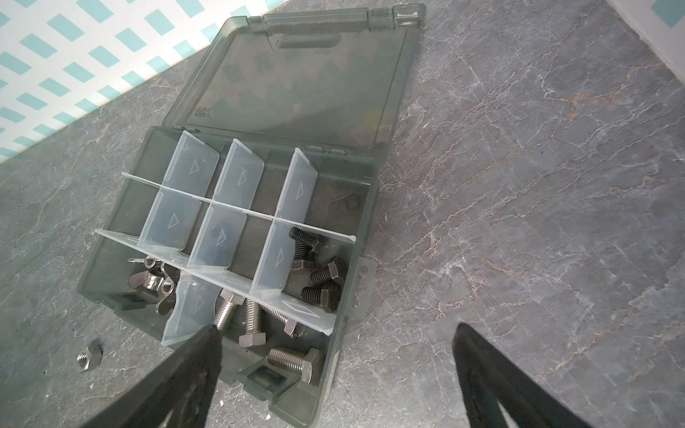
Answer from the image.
Does the silver screws seen at [251, 322] fall at a range of less than 30 cm from the camera?
yes
From the camera's point of view, is the spot at [322, 114] more than 40 cm away?
no
Estimate how far from the lens the lid seen at [315, 84] is. Answer in a sentence.
The distance between the lens and the lid seen at [315, 84] is 30.1 cm.
which is deeper the wing nuts seen at [151, 282] or the black screws seen at [319, 274]
Answer in a sentence.
Depth comparison of the wing nuts seen at [151, 282] and the black screws seen at [319, 274]: the farther is the wing nuts.
